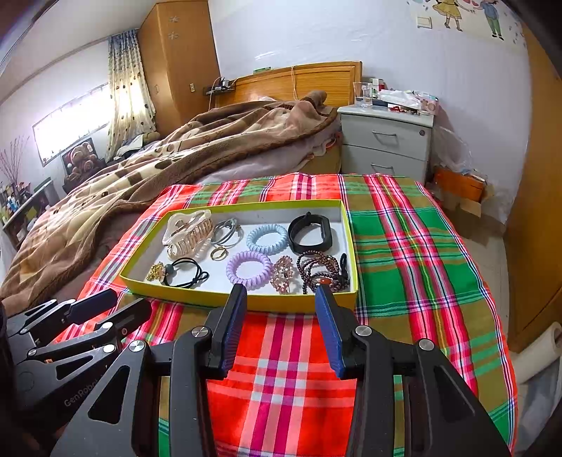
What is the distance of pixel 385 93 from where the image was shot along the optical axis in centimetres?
77.2

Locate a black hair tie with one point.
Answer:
[186,272]

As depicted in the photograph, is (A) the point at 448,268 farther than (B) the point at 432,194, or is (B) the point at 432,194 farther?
(B) the point at 432,194

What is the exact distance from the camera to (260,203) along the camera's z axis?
0.992 feet

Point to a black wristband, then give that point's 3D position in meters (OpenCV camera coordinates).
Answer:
[310, 230], at (0.041, -0.007, 0.286)

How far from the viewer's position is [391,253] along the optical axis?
0.235m

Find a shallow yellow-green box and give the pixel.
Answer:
(246, 302)

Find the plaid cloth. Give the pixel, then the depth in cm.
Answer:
[403, 264], 21.8 cm

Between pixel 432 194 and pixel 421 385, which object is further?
pixel 432 194

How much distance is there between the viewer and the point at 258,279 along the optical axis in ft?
0.741

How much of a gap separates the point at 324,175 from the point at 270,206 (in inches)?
6.14

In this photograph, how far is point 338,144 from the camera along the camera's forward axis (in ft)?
2.941

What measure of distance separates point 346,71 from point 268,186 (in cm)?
108.8

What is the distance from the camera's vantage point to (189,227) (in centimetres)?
27.2

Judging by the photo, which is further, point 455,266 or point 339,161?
point 339,161

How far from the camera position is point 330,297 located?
104mm

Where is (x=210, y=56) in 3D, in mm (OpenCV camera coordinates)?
(-685, -1780, 1504)

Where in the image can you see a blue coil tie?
[267,238]

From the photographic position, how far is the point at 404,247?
237 mm

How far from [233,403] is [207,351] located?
0.367 ft

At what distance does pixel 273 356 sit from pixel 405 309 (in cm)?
13.3

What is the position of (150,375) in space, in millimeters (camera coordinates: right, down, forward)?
(-48, 51, 57)

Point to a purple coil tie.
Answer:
[249,269]
